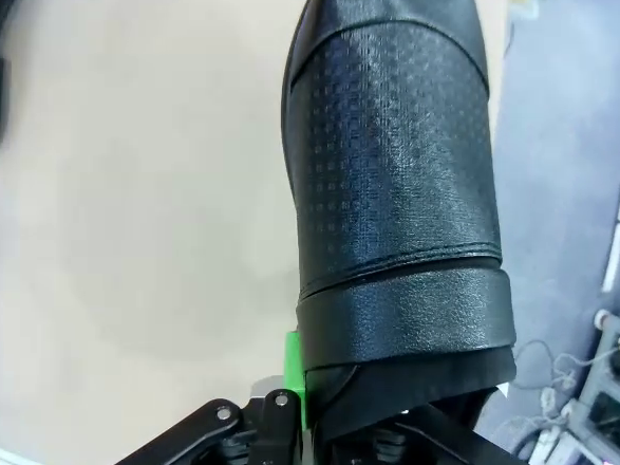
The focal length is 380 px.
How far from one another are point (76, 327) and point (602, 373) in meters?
1.97

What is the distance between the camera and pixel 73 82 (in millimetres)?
225

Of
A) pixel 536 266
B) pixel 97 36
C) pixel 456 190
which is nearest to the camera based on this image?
pixel 456 190

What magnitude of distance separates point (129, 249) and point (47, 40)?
0.18 metres

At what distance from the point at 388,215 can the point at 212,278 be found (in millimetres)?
198

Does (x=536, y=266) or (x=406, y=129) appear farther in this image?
(x=536, y=266)

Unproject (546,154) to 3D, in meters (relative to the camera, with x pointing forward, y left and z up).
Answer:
(1.279, -0.918, 0.310)

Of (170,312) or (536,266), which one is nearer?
(170,312)

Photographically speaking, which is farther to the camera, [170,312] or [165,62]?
[170,312]

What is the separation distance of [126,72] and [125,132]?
0.142 ft

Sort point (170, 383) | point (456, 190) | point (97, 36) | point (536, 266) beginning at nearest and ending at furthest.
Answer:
point (456, 190) → point (97, 36) → point (170, 383) → point (536, 266)

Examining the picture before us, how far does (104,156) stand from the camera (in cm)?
24.0

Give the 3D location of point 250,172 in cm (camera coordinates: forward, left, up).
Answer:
(25.8, 4.0, 4.1)

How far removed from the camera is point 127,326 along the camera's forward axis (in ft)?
0.87

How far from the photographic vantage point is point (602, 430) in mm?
1276

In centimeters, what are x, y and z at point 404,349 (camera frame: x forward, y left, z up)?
(8.6, -2.2, -2.7)

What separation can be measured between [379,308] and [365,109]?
0.05 m

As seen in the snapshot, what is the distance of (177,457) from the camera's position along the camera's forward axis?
7.9 cm

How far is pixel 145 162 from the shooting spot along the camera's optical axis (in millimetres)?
245

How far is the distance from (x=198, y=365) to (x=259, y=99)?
202mm

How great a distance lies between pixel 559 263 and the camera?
53.63 inches

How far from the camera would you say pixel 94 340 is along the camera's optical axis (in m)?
0.26

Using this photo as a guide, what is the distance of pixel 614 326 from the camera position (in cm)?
133.0
